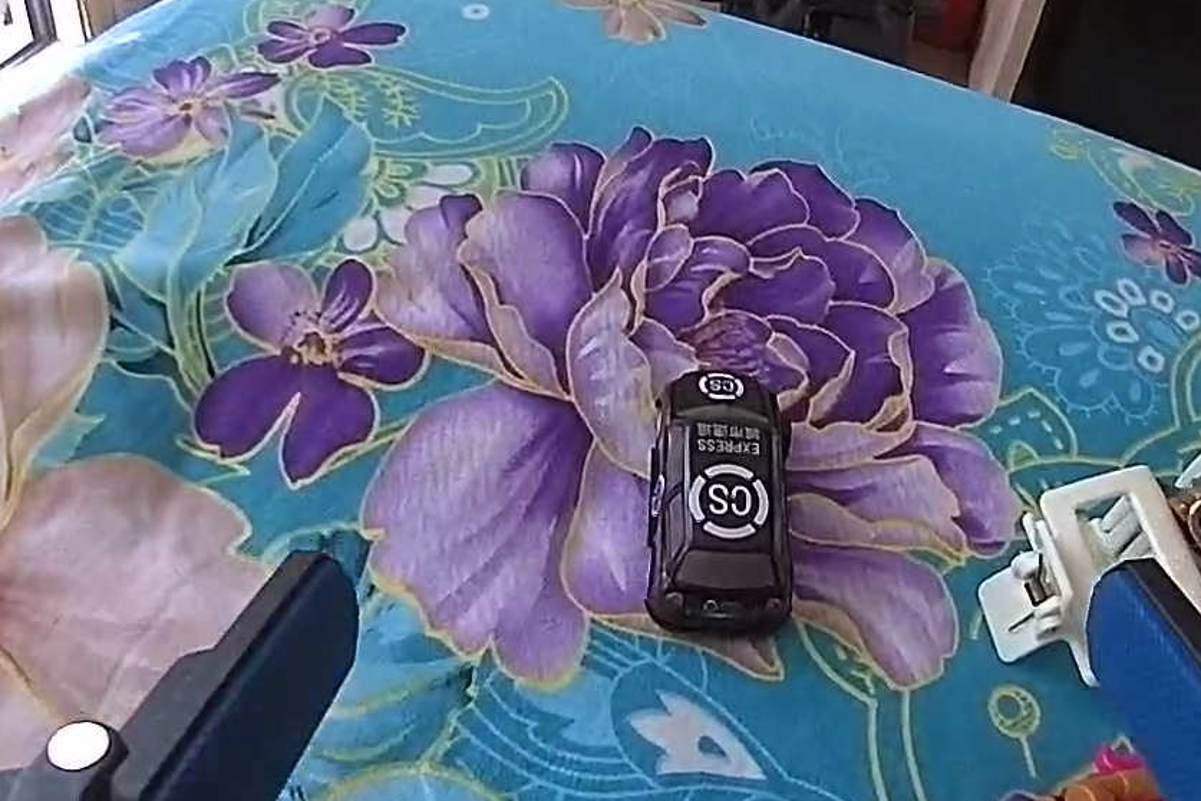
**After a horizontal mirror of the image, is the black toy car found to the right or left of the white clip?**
right

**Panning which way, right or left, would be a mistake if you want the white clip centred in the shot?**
left

